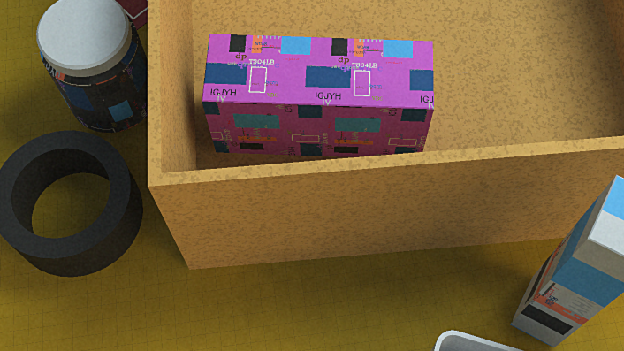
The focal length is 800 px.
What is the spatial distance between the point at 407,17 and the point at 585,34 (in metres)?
0.164

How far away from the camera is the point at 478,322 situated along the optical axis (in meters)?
0.629

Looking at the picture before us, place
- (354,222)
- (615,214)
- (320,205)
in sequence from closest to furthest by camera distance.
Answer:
(615,214), (320,205), (354,222)

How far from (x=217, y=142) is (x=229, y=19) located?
5.43 inches

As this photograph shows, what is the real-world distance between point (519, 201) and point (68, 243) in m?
0.336

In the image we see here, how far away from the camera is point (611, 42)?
2.394 feet

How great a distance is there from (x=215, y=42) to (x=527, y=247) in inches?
11.83

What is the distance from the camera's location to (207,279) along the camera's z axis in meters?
0.646

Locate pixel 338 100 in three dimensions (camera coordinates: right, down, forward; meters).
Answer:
(0.020, -0.057, 0.605)

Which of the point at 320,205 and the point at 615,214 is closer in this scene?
the point at 615,214

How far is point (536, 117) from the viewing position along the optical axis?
27.54 inches

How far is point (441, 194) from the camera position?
54.8 cm

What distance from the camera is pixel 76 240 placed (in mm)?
610

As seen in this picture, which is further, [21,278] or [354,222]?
[21,278]

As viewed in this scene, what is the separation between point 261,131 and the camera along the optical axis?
64.8 cm

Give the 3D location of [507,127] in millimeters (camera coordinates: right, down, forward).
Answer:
(170, -42, 696)

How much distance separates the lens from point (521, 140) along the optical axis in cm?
69.1
